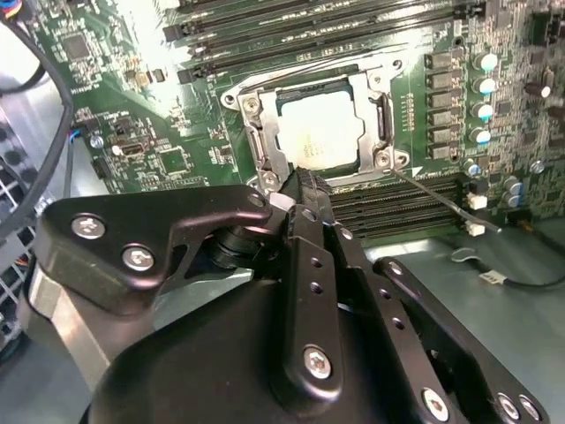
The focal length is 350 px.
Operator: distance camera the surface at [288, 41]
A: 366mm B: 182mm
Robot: B
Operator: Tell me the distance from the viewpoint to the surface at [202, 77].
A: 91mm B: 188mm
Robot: B
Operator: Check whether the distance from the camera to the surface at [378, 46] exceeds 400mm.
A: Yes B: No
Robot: B
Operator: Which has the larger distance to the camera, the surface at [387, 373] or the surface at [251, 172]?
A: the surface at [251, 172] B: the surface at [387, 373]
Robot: A
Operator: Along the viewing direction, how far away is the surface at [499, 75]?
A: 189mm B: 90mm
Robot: A
